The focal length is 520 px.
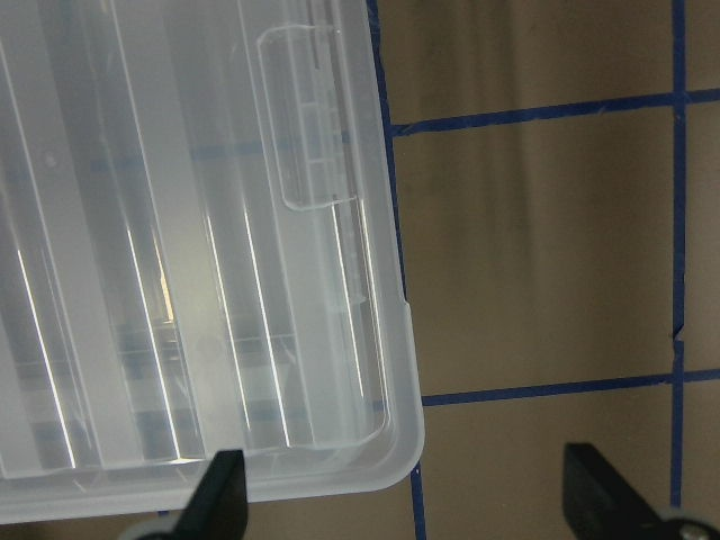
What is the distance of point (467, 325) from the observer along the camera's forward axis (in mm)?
462

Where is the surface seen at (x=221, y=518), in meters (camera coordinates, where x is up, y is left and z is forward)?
(-0.058, 0.033, 0.122)

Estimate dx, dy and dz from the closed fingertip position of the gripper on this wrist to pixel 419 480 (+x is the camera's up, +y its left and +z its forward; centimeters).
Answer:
(-14.1, -4.2, 33.3)

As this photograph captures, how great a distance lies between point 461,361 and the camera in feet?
1.54

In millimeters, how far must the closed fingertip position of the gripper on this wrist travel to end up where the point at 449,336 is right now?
311

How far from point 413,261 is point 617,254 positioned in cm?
17.3

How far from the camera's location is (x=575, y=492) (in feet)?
0.45

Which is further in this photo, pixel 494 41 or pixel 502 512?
pixel 502 512

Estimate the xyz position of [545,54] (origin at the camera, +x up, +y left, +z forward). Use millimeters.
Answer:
(172, -146, 417)

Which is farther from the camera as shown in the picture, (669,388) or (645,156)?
(669,388)

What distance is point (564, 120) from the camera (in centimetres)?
42.6

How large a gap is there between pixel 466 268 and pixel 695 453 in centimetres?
27.8

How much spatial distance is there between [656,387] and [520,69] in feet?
1.00

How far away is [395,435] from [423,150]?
0.26 metres

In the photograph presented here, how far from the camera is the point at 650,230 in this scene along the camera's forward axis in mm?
441

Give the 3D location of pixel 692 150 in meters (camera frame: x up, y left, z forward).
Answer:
(0.098, -0.271, 0.428)

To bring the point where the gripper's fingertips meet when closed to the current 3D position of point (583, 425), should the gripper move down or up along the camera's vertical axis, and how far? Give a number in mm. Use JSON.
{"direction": "down", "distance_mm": 85}

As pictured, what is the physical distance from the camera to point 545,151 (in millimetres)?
431

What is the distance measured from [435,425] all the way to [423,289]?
129mm

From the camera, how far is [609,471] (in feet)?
0.42

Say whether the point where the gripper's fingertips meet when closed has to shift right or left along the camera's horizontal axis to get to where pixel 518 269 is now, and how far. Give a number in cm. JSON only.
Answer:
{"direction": "right", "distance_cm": 12.2}

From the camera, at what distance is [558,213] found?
1.446 feet

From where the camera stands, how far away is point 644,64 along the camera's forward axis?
0.42 metres

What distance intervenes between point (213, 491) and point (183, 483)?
198 mm
